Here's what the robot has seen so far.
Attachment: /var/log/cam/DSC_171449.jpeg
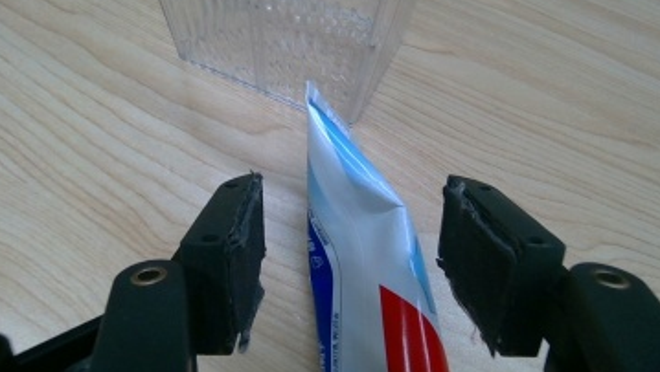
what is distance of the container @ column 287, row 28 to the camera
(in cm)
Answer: 15.3 cm
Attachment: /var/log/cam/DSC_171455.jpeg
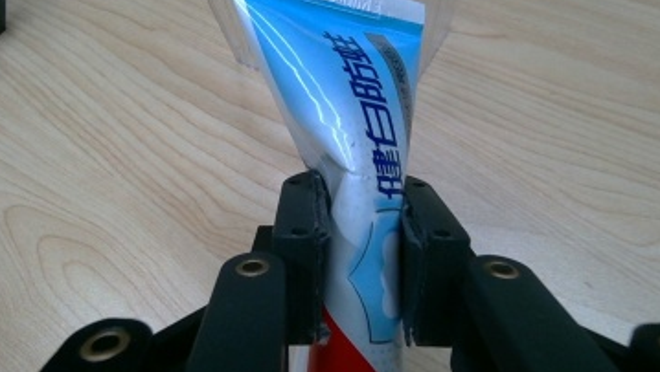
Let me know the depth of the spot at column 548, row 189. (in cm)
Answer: 17.4 cm
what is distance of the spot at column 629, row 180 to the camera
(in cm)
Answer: 17.3 cm
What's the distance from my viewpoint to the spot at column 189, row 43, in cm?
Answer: 23.8 cm
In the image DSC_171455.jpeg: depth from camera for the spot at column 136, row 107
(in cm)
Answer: 22.0 cm
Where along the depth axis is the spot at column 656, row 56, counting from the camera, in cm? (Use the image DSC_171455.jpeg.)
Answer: 20.0 cm
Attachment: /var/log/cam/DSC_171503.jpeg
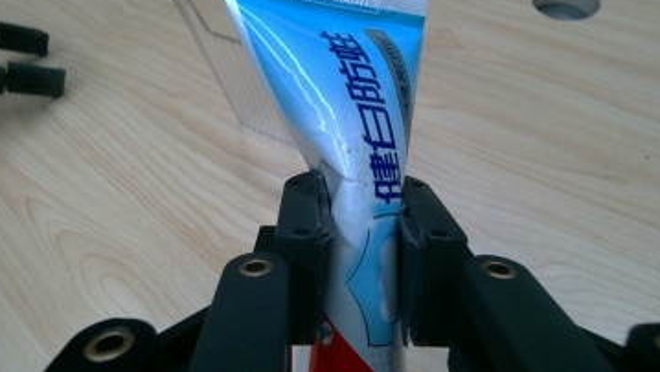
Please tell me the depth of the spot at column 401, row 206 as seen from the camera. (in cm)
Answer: 8.9 cm
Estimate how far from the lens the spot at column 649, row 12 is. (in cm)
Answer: 30.7 cm
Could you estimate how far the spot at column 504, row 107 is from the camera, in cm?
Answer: 27.2 cm
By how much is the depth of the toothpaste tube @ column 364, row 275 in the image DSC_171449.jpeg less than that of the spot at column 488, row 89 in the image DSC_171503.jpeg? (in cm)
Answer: 15.5 cm
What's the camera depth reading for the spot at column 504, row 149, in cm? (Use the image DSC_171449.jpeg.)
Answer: 19.7 cm
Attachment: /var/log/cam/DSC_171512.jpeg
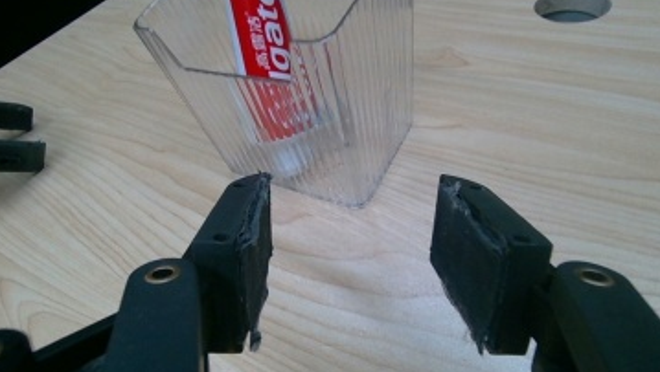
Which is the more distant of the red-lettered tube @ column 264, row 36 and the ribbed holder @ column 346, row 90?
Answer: The red-lettered tube
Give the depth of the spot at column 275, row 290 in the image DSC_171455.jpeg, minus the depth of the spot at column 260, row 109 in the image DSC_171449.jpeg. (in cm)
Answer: -12.8 cm
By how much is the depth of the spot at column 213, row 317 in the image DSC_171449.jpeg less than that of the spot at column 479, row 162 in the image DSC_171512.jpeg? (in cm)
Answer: 14.9 cm
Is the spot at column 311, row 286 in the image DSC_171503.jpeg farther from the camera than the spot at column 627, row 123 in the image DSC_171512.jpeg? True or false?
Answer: False
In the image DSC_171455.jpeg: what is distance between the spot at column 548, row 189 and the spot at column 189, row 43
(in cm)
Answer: 20.8 cm
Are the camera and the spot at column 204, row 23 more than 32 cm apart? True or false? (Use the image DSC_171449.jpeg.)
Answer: False
